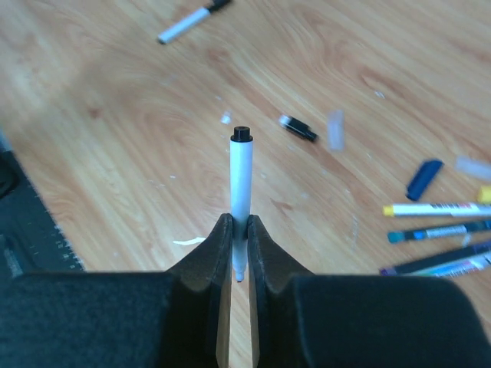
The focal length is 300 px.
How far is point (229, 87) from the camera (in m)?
0.34
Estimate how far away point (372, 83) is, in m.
0.30
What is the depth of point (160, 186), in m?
0.33
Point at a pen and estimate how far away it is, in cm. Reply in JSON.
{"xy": [241, 141], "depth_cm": 12.7}
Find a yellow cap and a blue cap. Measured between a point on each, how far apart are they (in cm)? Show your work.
Yellow cap: pixel (485, 192), depth ~ 24.8 cm
Blue cap: pixel (430, 168), depth ~ 26.1 cm
Gap across the image ~ 4.3 cm
Depth gap = 26.1 - 24.8 = 1.3 cm
Distance = sqrt(gap across the image**2 + depth gap**2) = sqrt(4.3**2 + 1.3**2) = 4.5 cm
